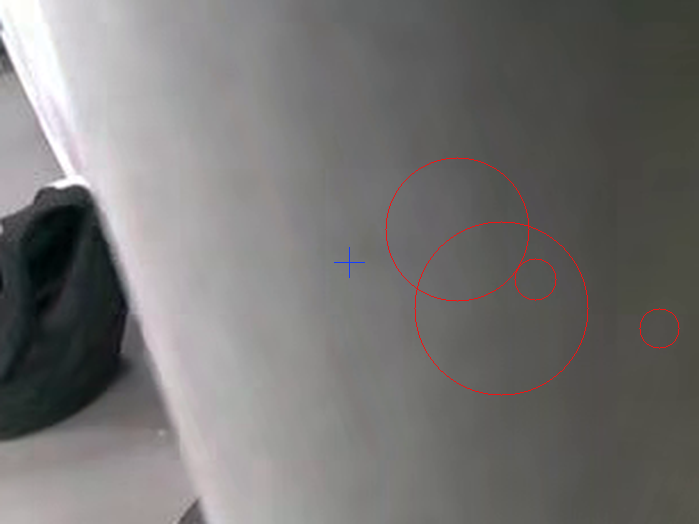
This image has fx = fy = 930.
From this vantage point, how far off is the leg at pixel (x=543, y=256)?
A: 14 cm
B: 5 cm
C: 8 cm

B

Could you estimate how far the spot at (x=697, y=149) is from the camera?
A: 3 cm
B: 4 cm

B

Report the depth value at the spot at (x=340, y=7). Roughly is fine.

5 cm

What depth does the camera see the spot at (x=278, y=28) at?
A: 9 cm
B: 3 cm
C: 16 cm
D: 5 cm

D

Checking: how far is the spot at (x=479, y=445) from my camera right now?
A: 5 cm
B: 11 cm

A

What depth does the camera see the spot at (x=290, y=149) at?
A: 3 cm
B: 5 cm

B

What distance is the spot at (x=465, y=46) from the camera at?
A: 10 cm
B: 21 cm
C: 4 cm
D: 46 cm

C

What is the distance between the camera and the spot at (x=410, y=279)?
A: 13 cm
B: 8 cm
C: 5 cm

C

